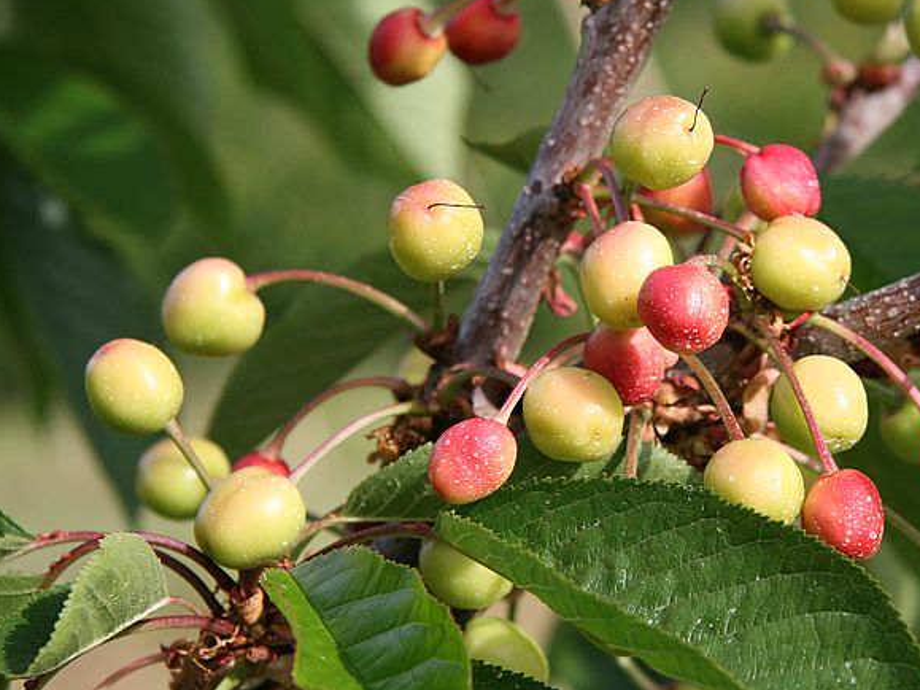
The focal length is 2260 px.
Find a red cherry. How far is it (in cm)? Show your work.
Location: (846, 512)
Endpoints: (820, 479), (874, 554)
Apparent span = sqrt((874 - 820)^2 + (554 - 479)^2) = 92 px
Physical span: about 1.2 cm
Distance = focal length * physical span / apparent span = 2260 * 1.2 / 92 = 29.5 cm
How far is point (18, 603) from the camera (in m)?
0.312
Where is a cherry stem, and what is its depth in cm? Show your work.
Location: (340, 286)
Endpoints: (256, 272), (428, 325)
Apparent span = sqrt((428 - 256)^2 + (325 - 272)^2) = 180 px
Physical span: about 2.8 cm
Distance = focal length * physical span / apparent span = 2260 * 2.8 / 180 = 35.2 cm
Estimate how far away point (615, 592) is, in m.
0.294
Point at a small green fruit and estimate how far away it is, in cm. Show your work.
Location: (823, 403)
Endpoints: (769, 396), (868, 412)
Apparent span = sqrt((868 - 769)^2 + (412 - 396)^2) = 100 px
Physical span: about 1.4 cm
Distance = focal length * physical span / apparent span = 2260 * 1.4 / 100 = 31.6 cm
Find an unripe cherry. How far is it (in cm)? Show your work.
Location: (622, 271)
Endpoints: (598, 317), (645, 223)
Apparent span = sqrt((645 - 598)^2 + (317 - 223)^2) = 105 px
Physical span: about 1.4 cm
Distance = focal length * physical span / apparent span = 2260 * 1.4 / 105 = 30.1 cm
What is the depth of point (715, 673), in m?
0.284
